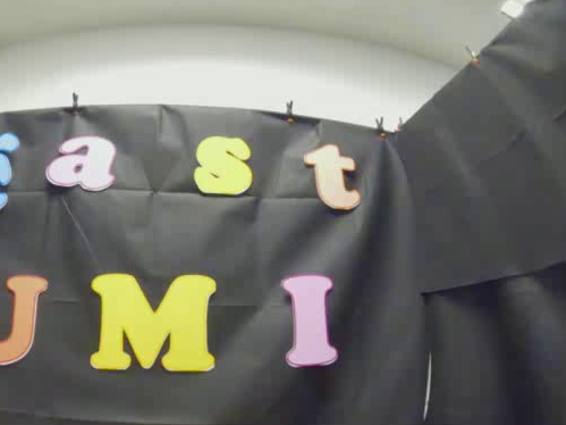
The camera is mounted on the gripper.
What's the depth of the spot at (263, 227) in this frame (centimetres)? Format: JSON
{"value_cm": 114.0}
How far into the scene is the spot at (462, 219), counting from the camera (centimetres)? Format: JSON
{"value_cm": 106.9}
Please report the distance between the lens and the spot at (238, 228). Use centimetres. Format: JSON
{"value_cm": 111.9}
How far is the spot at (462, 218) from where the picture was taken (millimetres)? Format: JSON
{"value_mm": 1071}
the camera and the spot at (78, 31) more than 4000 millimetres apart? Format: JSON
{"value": false}
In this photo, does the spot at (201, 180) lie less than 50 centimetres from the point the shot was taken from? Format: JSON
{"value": false}
